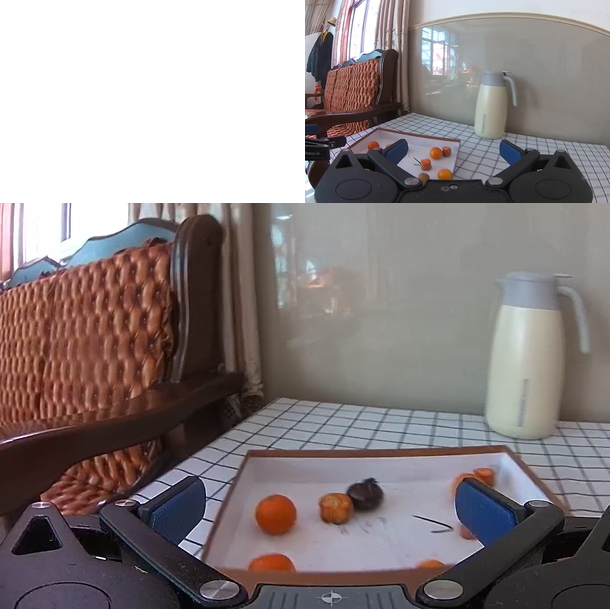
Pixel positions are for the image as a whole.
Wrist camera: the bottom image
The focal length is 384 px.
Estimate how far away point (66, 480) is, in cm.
75.2
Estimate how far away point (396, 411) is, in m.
0.723
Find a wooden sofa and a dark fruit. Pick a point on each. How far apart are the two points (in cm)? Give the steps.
Wooden sofa: pixel (77, 353), depth: about 75.5 cm
Dark fruit: pixel (366, 493), depth: about 39.7 cm
Difference in the image plane: about 66.4 cm
Depth difference = 75.5 - 39.7 = 35.8 cm
Straight-line distance = sqrt(difference in the image plane^2 + depth difference^2) = sqrt(66.4^2 + 35.8^2) = 75.4 cm
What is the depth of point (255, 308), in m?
0.800
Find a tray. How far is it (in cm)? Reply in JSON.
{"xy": [373, 457], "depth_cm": 45.5}
